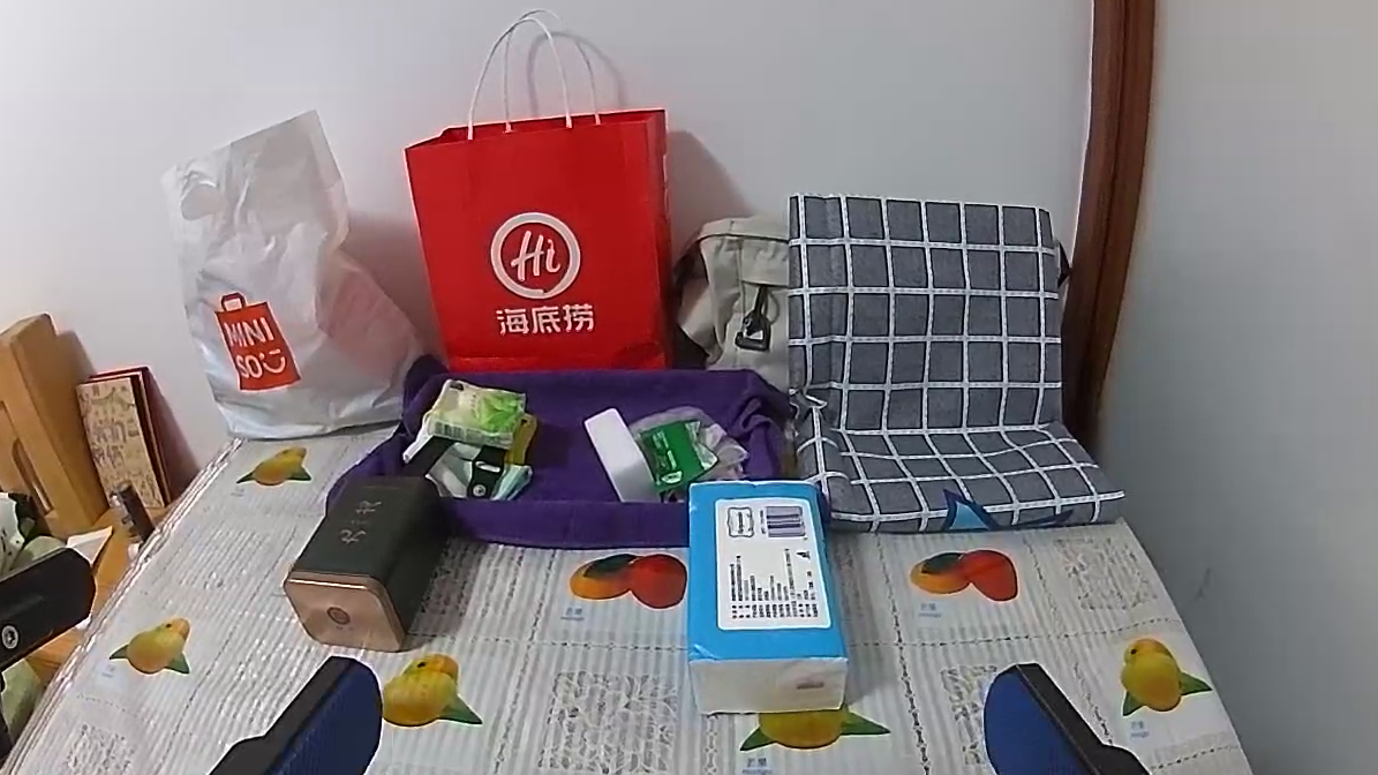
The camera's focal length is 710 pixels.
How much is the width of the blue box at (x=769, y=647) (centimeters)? Approximately 9 cm
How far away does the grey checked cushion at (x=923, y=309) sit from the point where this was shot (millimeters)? Approximately 600 mm
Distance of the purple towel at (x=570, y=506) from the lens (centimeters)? Approximately 52 cm
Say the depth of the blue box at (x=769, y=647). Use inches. Approximately 15 in
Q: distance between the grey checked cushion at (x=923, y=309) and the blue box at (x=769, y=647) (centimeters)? Approximately 36 cm
